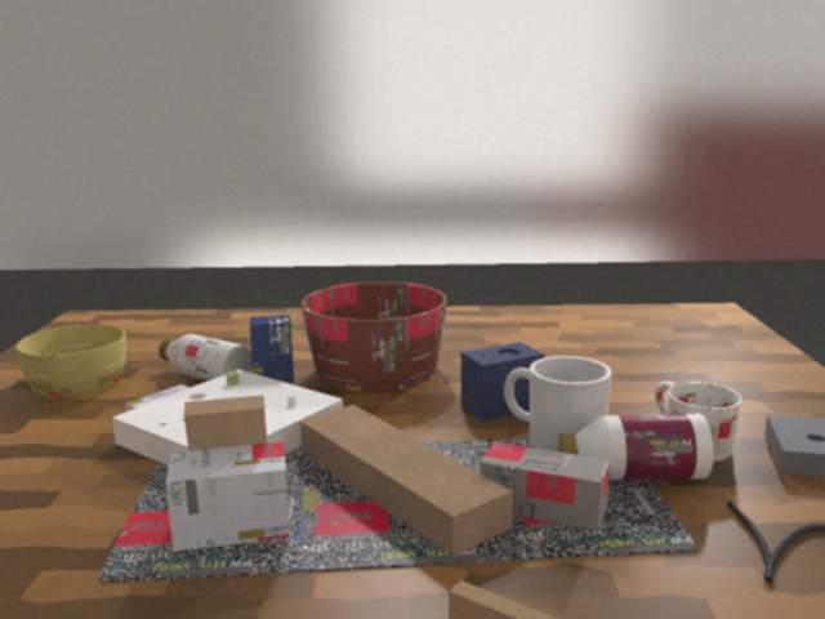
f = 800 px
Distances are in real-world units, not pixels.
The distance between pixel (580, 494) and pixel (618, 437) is 8.9 centimetres.
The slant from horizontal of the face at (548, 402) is 89 degrees.
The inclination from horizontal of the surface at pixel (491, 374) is 90 degrees.
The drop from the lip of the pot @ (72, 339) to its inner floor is 5.5 centimetres.
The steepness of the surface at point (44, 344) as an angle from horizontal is 85 degrees.
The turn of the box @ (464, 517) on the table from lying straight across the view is 52 degrees.
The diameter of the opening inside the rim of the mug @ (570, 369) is 7.5 centimetres.
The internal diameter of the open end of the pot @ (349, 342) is 18.7 centimetres.
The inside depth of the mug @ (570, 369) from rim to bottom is 8.3 centimetres.
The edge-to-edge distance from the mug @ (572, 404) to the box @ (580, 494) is 7.5 centimetres.
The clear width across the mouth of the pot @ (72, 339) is 13.0 centimetres.
